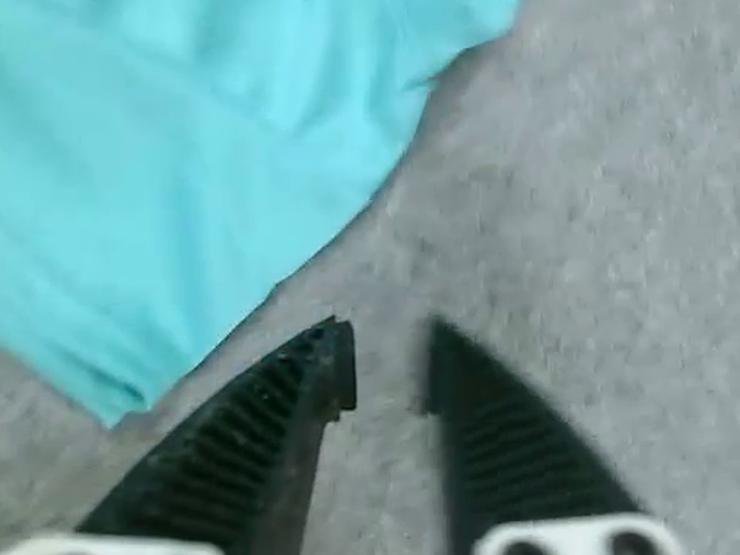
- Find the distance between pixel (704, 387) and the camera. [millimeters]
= 345
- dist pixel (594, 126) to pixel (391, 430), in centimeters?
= 15.3
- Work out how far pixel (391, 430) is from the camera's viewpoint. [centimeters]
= 25.7
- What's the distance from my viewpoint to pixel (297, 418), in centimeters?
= 10.6
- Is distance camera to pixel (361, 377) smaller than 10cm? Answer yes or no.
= No.
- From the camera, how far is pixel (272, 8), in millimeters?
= 206
